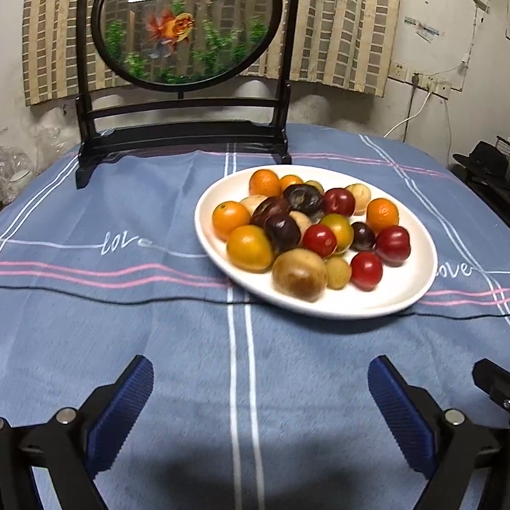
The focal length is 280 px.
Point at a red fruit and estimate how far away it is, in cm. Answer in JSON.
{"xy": [365, 266], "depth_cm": 23.7}
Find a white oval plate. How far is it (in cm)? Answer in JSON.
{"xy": [404, 284], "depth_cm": 25.0}
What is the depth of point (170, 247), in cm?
27.6
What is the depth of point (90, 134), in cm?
38.0
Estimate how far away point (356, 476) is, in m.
0.139
